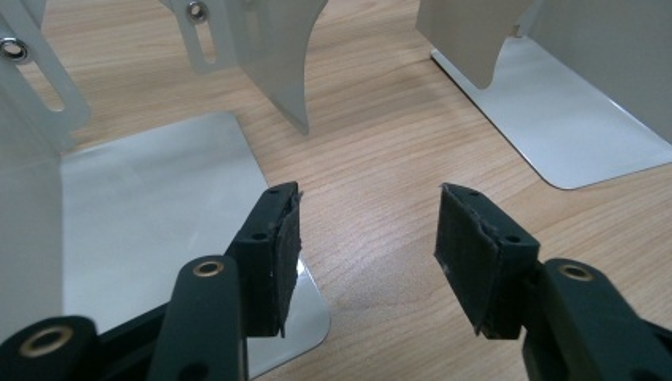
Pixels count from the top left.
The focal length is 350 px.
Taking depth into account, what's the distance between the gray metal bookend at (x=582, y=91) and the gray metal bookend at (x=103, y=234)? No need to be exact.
28 cm
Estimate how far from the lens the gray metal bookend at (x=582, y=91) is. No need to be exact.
22 cm
